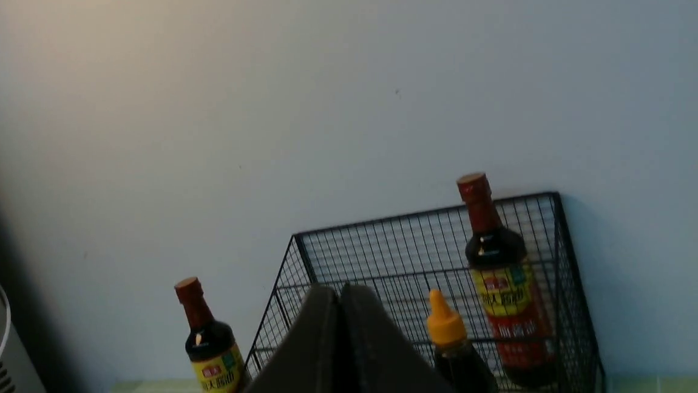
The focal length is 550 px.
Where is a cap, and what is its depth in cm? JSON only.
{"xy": [445, 322], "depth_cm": 45.4}
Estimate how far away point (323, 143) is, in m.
0.671
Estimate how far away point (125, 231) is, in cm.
86.2
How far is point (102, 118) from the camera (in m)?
0.801
